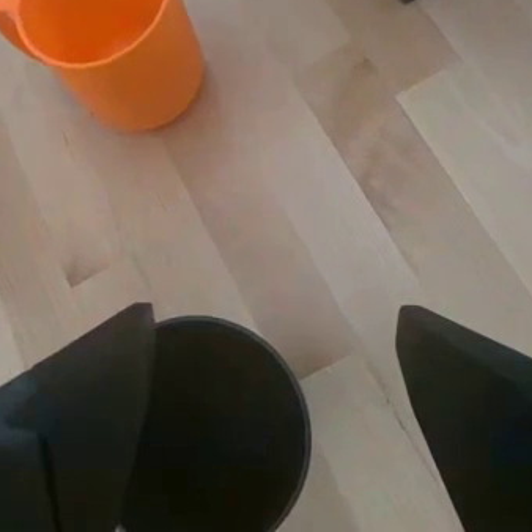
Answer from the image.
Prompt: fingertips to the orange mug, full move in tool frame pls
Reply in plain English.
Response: Approximately 9.8 cm to the left, 7.8 cm up and 23.7 cm forward.

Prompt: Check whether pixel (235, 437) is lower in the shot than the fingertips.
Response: Yes.

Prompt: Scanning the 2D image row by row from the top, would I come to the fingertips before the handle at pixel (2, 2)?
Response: No.

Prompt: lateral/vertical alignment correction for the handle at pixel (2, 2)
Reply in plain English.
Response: 14.0 cm to the left and 8.4 cm up to line up with the handle at pixel (2, 2).

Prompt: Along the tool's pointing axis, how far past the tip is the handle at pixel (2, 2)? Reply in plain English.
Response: Estimated 21.2 cm.

